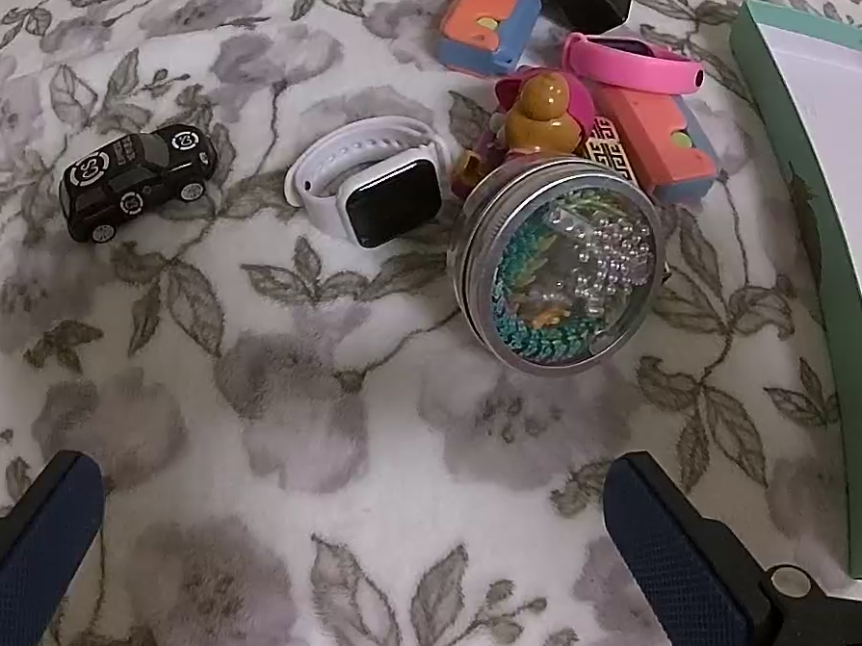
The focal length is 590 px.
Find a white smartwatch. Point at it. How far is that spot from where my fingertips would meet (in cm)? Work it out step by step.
Where the fingertips would meet: at (348, 440), depth ≈ 13.1 cm
White smartwatch: at (365, 184), depth ≈ 20.5 cm
Ahead = object depth - fingertip depth = 20.5 - 13.1 = 7.4 cm
Right of the fingertips ≈ 0.6 cm
Down from the fingertips ≈ -7.1 cm
Distance = √(ahead² + right² + down²) = √(7.4² + 0.6² + (-7.1)²) = 10.3 cm
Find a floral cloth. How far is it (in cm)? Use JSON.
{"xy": [354, 627], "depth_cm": 16.7}
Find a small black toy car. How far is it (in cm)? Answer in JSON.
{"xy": [136, 175], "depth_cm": 22.9}
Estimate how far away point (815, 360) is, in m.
0.186
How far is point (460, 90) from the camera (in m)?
0.261
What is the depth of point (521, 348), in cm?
17.6
